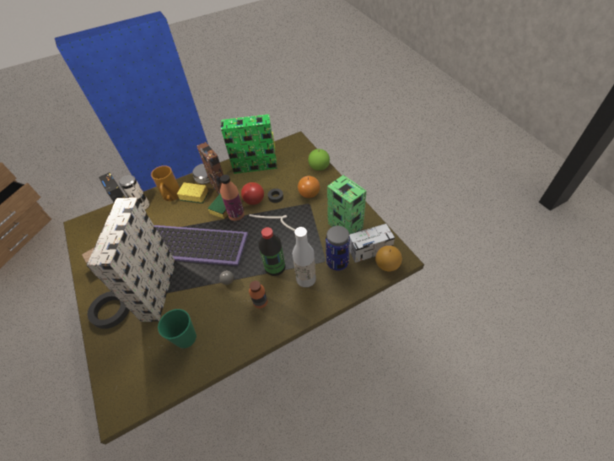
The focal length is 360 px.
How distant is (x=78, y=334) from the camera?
2.076m

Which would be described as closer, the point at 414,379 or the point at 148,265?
the point at 148,265

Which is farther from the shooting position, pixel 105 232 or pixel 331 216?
pixel 331 216

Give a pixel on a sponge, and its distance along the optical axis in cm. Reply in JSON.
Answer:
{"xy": [192, 192], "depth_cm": 132.8}

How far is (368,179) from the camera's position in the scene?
2.727 meters

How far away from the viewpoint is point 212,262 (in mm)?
1160

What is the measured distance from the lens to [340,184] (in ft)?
3.646

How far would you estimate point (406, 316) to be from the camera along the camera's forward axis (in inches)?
79.83

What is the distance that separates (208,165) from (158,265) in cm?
39.0

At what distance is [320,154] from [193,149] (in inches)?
51.00

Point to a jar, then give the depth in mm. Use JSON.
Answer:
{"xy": [337, 247], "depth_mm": 1032}

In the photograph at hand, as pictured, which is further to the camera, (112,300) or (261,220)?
(261,220)

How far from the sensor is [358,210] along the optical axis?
44.51 inches

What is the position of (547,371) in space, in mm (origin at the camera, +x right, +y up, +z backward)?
(1202, -701, -1800)

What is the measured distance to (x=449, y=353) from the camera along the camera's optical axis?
6.181ft

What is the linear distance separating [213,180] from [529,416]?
176.3 centimetres

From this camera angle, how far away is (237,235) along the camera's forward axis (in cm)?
121.7

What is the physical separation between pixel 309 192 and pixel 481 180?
6.158ft

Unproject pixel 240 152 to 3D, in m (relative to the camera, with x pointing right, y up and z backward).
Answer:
(-0.246, 0.290, -1.359)

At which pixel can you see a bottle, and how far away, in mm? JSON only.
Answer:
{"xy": [257, 295], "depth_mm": 1009}
